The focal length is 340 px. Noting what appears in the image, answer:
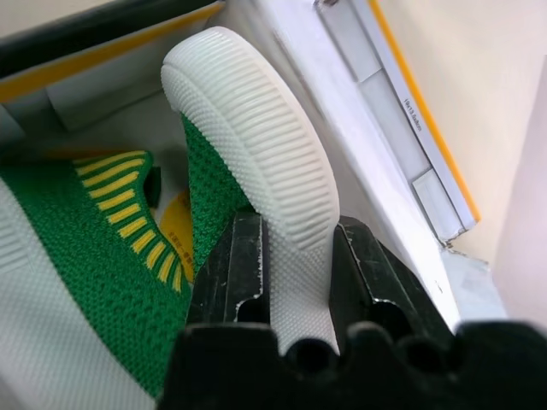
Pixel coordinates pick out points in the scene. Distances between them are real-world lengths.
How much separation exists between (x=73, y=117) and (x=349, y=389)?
0.116 meters

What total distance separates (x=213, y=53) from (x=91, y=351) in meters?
0.080

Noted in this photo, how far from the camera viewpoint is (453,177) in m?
0.208

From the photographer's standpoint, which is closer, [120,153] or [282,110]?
[282,110]

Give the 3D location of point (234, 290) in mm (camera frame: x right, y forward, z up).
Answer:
(-6, 61, -16)

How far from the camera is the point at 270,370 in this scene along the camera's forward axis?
0.175 ft

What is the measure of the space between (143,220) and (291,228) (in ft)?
0.176

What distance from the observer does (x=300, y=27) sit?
0.410 feet

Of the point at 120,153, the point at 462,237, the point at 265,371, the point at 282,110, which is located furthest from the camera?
the point at 462,237

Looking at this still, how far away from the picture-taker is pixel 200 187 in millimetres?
94

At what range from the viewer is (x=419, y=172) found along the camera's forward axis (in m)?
0.198

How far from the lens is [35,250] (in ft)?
0.282

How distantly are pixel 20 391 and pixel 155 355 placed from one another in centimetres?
3.0

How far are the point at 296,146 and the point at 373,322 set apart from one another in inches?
1.62

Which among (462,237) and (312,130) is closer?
(312,130)

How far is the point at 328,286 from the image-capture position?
0.083 meters

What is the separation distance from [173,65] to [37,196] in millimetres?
53

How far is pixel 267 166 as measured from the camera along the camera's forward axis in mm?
79

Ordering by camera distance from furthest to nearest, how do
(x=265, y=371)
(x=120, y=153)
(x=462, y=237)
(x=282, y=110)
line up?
(x=462, y=237), (x=120, y=153), (x=282, y=110), (x=265, y=371)

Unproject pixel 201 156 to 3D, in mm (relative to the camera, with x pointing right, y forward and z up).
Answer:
(-18, 91, 13)

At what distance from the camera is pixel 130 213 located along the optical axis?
106 mm

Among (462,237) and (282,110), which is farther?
(462,237)

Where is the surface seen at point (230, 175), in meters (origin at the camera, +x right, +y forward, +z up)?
(-0.010, 0.086, 0.007)
